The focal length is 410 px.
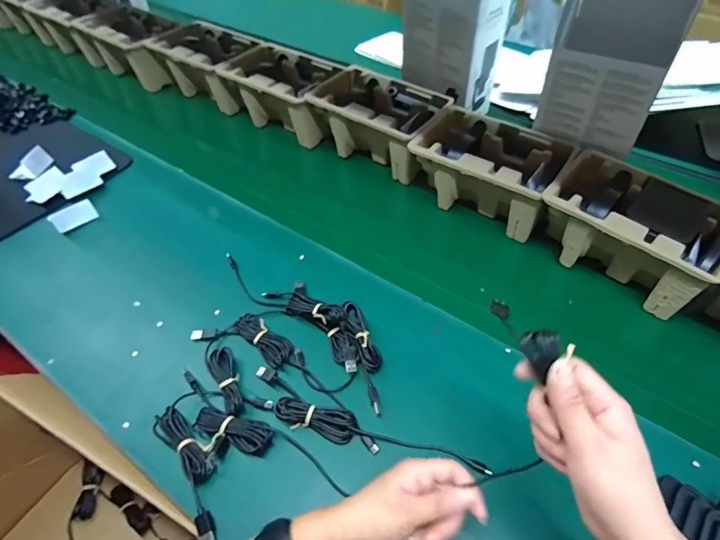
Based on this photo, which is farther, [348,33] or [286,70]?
[348,33]

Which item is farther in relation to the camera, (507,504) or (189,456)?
(189,456)

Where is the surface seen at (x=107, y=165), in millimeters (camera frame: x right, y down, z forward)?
(-437, -184, 778)

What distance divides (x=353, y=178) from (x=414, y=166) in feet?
0.584

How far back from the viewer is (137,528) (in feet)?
2.133

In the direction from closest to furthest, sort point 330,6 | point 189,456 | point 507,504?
point 507,504
point 189,456
point 330,6

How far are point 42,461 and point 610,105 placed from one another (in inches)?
39.26

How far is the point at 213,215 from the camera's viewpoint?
27.80 inches

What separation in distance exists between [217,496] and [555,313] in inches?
20.23

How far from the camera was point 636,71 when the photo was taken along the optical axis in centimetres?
50.3

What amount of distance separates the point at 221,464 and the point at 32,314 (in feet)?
1.219

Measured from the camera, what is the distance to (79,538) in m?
0.657

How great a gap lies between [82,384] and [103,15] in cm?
90.5

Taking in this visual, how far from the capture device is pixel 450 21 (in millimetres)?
683

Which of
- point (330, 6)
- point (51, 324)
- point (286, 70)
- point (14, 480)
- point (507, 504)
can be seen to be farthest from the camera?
point (330, 6)

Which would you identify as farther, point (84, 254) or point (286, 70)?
point (286, 70)

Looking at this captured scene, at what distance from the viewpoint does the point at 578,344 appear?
60.7 cm

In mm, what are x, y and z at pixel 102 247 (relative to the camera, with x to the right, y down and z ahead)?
(-395, -35, 690)

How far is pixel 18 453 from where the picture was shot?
2.156 ft

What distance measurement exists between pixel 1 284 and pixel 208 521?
0.504 meters

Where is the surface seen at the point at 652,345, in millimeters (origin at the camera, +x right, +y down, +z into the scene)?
(406, 105, 533)

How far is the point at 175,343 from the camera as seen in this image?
1.834 feet

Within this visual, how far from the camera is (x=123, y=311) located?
23.57 inches
